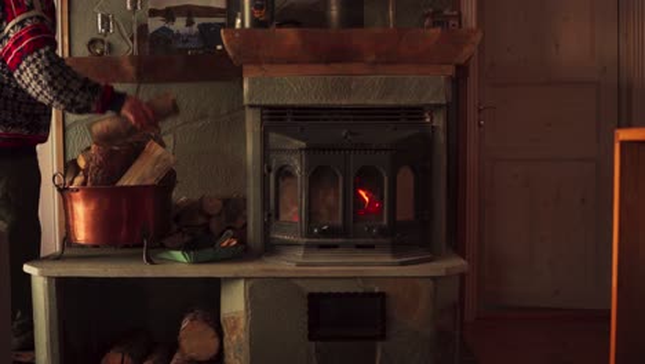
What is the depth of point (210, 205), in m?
2.658
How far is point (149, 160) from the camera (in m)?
2.355
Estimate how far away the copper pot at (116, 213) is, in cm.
229.9
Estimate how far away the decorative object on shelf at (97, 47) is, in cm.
283.0
